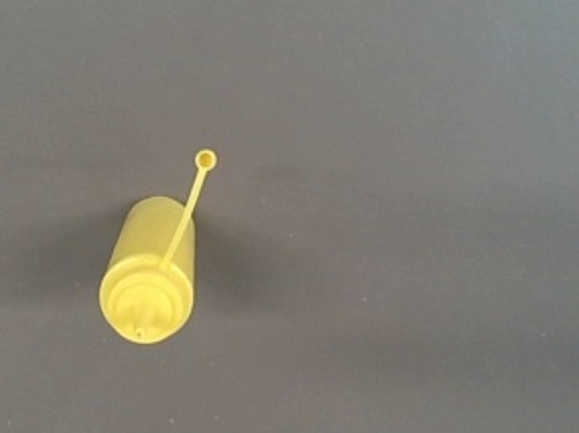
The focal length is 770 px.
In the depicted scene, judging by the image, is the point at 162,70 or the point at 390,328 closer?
the point at 162,70

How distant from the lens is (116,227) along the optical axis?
0.512 meters

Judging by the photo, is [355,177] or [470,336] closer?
[355,177]

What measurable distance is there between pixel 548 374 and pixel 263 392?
0.668ft

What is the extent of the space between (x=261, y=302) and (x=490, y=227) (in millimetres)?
161

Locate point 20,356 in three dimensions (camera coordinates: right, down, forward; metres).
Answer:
(-0.193, 0.100, 0.527)

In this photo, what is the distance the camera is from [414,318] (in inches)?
21.75

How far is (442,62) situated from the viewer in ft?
1.680

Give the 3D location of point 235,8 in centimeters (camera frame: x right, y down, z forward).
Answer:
(-3.5, -12.8, 48.9)

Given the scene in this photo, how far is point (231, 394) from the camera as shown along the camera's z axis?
55.3 cm

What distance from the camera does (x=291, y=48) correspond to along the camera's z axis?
19.63 inches

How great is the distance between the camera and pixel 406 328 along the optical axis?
21.79 inches

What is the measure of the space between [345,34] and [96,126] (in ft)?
0.548

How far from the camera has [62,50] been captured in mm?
481

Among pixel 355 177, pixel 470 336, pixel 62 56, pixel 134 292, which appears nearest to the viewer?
pixel 134 292

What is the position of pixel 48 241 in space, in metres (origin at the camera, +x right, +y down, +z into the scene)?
(-0.164, 0.016, 0.509)

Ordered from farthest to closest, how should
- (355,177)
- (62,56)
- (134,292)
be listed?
(355,177) → (62,56) → (134,292)

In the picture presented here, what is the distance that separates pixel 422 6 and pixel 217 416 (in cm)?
31.0

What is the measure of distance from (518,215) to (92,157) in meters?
0.286

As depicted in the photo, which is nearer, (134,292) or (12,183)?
(134,292)

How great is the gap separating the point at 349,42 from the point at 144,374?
26.5 cm

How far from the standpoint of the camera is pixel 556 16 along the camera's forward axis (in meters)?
0.515

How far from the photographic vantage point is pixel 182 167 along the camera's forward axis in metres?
0.508
